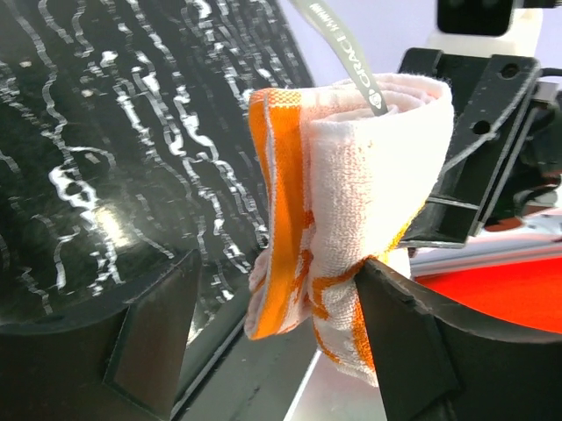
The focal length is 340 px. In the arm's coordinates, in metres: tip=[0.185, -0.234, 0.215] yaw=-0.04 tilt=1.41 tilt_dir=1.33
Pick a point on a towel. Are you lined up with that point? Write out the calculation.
Towel: at (349, 174)
Going straight down, the gripper lands at: (277, 258)
Gap right in the image ≈ -0.027 m (as if seen from straight overhead; perspective puts the point's pixel right of the landing spot)
Gap up in the image ≈ 0.010 m
Image right, in the arm's axes = (cos(yaw), sin(yaw)) = (cos(-0.04), sin(-0.04)) = (0.999, -0.040)
Image up, in the arm's axes = (-sin(yaw), cos(yaw)) = (0.040, 0.999)
Move = gap right × image right + gap up × image up = -0.027 × (0.999, -0.040) + 0.010 × (0.040, 0.999) = (-0.027, 0.011) m
Goal = tip + move = (0.185, -0.234) + (-0.027, 0.011) = (0.158, -0.223) m
Length of the move = √((-0.027)² + 0.011²) = 0.029 m
Lined up (within 0.02 m)? 0.029 ≥ 0.02, so no
